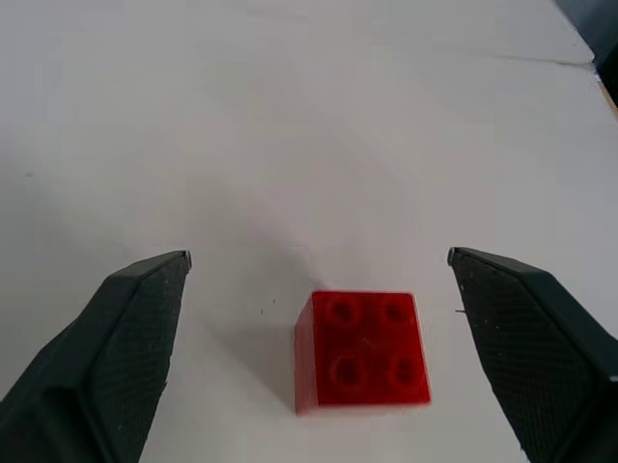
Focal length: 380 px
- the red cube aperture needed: 3.9cm.
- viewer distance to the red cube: 10.4cm.
